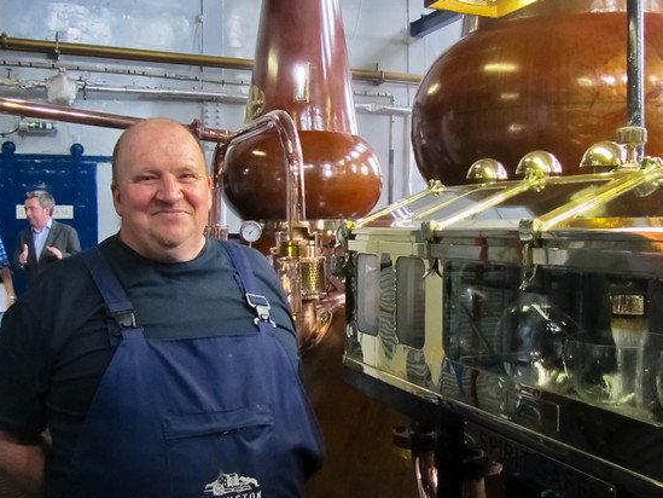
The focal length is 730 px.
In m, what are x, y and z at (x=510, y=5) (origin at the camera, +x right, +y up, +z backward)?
(0.42, 0.57, -1.68)

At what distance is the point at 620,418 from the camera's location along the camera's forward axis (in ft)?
3.43

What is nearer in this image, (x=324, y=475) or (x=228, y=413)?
(x=228, y=413)

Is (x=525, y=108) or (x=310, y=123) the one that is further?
(x=310, y=123)

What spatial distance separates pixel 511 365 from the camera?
1431mm

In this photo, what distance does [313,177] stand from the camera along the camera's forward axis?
3767 mm

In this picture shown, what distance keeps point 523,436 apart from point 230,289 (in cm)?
59

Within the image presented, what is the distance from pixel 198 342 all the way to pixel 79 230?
17.9ft

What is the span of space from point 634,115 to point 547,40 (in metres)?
0.71

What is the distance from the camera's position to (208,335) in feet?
4.23

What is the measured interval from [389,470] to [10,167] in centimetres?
478

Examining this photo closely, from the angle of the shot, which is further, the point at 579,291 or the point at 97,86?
the point at 97,86

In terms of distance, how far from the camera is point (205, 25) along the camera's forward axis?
684cm

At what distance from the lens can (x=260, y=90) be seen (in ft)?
13.6

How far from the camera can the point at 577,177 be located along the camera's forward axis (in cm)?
154

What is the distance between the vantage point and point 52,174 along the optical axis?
247 inches

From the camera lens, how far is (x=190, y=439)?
47.9 inches

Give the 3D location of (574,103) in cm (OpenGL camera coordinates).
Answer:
(71, 42, -208)

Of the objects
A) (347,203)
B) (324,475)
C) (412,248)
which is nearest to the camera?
(412,248)

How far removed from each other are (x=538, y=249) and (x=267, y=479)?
600 millimetres

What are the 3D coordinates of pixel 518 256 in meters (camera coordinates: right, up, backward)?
(0.32, -0.01, -1.24)

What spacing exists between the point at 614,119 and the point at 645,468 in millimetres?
1330

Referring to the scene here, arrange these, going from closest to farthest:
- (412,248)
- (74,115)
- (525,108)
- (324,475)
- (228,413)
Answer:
(228,413) → (412,248) → (525,108) → (324,475) → (74,115)
